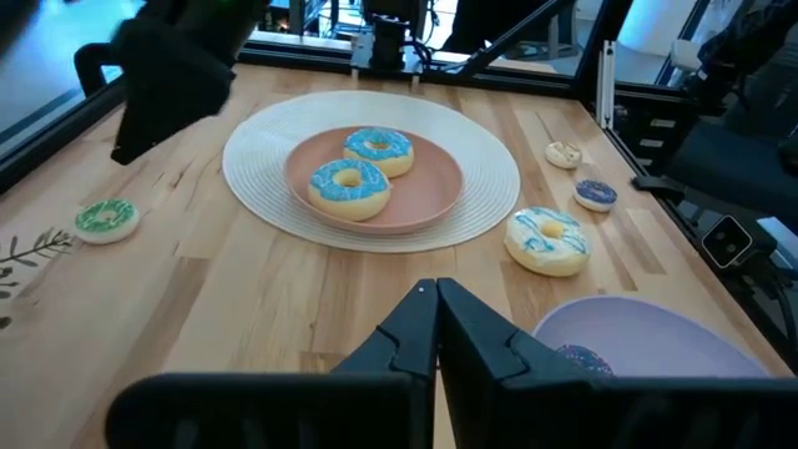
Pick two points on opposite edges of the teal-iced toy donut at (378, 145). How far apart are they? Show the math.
True size ~ 8.2 cm
Edges: (350, 135), (412, 163)
Apparent size = sqrt((412 - 350)**2 + (163 - 135)**2) = 68 px
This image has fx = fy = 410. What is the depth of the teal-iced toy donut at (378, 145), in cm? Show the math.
Distance = focal length * true size / apparent size = 410 * 8.2 / 68 = 49.4 cm
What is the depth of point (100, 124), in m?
0.505
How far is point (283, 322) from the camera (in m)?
0.316
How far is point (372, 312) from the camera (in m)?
0.333
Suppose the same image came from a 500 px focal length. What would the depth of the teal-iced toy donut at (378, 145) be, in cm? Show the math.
Distance = focal length * true size / apparent size = 500 * 8.2 / 68 = 60.3 cm
